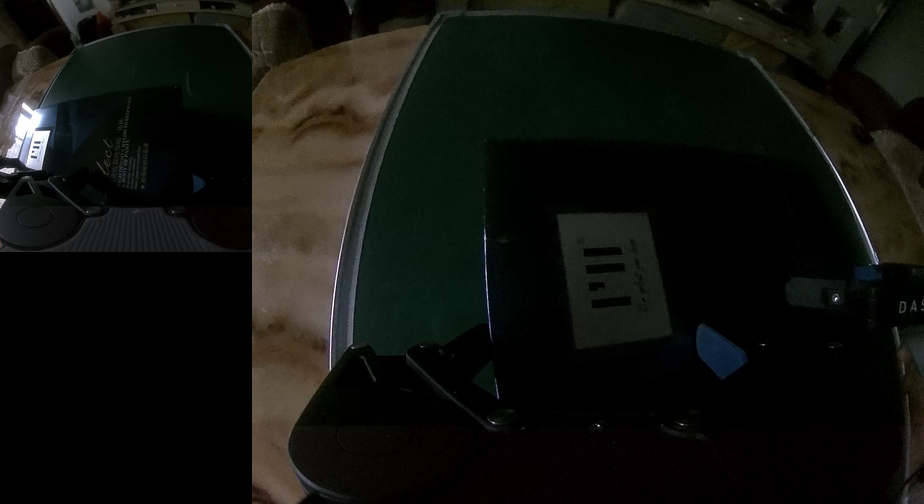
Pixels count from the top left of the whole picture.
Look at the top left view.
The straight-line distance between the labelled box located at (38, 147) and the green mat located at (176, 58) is 30.6 centimeters.
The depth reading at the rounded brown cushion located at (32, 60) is 93.8 centimeters.
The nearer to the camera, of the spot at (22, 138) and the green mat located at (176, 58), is the green mat located at (176, 58).
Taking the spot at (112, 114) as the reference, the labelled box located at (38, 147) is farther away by 3.5 centimeters.
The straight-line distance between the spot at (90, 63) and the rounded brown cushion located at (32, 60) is 95.7 centimeters.
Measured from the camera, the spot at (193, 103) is 20.5 centimeters away.
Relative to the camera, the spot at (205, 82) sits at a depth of 21.7 centimeters.
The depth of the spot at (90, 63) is 38.4 centimeters.
